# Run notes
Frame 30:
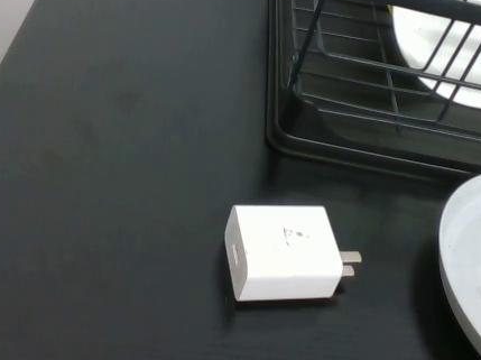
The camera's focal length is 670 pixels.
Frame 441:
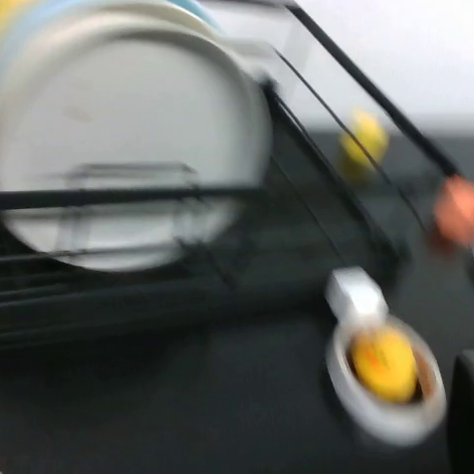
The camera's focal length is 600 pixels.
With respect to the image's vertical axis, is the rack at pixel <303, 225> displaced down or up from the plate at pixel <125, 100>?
Down.
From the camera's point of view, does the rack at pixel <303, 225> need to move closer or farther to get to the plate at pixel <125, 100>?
Closer.
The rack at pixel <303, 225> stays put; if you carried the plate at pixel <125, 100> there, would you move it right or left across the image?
Right.
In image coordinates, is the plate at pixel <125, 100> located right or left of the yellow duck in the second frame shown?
Left.
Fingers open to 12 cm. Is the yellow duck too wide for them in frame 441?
No.
